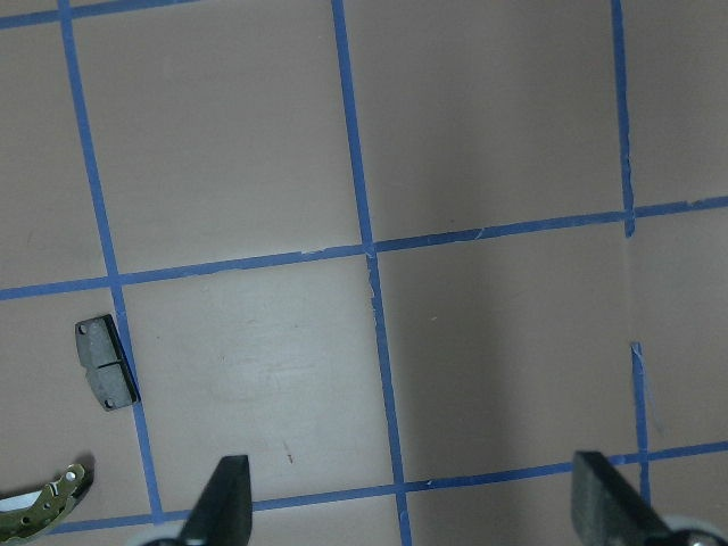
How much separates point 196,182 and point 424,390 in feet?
0.949

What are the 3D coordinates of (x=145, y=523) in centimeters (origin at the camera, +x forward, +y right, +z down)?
(52.3, -22.0, 24.7)

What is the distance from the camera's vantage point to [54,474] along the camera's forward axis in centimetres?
51.6

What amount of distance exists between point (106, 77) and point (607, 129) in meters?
0.453

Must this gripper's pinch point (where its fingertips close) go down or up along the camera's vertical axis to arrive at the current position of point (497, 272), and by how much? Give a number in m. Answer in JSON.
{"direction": "up", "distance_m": 0.060}

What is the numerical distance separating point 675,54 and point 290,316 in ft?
1.383

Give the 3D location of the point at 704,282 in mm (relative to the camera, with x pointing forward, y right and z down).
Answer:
(496, 318, 7)

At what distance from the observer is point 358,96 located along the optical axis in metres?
0.473

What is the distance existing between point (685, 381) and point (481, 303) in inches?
8.40

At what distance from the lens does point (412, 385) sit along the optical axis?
50.7 centimetres

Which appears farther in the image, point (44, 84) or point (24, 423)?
point (24, 423)

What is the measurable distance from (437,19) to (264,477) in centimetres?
45.7

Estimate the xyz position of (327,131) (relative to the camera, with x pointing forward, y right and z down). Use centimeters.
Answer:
(47.7, -3.6, -13.0)

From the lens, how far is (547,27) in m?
0.466

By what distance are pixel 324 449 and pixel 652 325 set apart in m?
0.335

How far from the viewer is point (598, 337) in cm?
50.2

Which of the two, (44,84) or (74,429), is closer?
(44,84)

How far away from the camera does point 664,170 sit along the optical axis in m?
0.482

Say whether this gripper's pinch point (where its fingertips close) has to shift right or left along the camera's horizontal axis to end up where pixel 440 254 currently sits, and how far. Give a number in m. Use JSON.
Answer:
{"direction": "right", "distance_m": 0.056}

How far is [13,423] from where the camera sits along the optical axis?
0.509 m

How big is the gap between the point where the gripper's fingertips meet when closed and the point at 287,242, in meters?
0.351

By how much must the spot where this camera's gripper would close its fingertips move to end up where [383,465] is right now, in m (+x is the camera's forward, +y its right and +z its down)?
(0.356, 0.004, 0.129)

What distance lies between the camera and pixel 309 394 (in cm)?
50.7

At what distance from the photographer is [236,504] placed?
0.429 ft
